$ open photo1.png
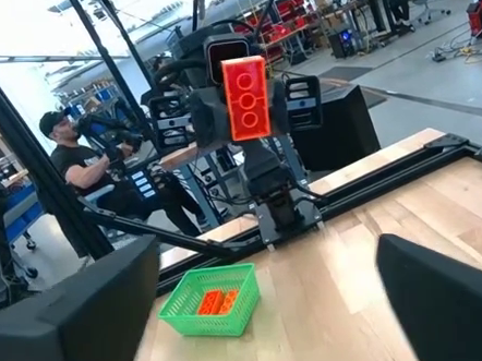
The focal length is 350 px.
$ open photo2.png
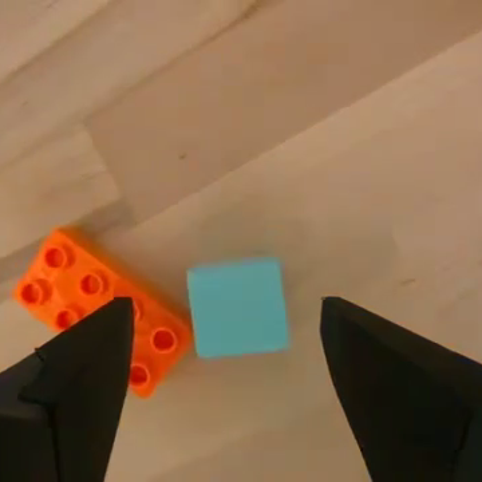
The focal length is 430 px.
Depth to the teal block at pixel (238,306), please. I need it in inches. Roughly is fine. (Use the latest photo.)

Roughly 6in from the viewpoint.

